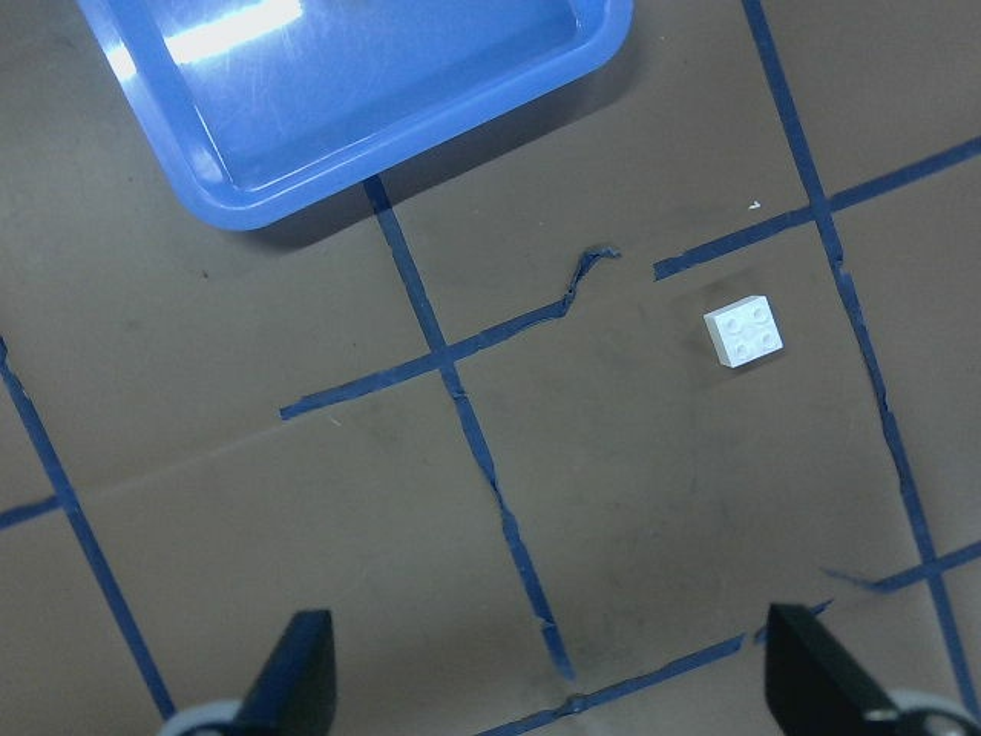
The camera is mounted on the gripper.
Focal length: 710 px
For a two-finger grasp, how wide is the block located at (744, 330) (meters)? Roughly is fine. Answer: It's about 0.04 meters across.
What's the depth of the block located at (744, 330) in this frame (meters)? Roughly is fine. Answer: Close to 0.40 meters.
